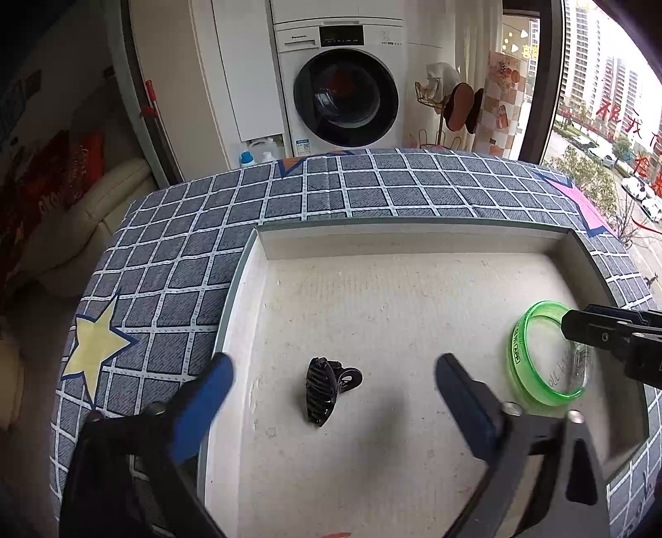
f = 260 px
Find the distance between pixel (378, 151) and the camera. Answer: I'd say 314 mm.
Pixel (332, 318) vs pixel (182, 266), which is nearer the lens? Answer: That's pixel (332, 318).
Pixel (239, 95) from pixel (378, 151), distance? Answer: The distance is about 1086 mm.
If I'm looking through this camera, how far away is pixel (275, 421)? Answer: I'd estimate 125 mm.
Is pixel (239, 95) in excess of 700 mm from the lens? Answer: yes
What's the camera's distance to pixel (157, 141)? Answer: About 738 mm from the camera.
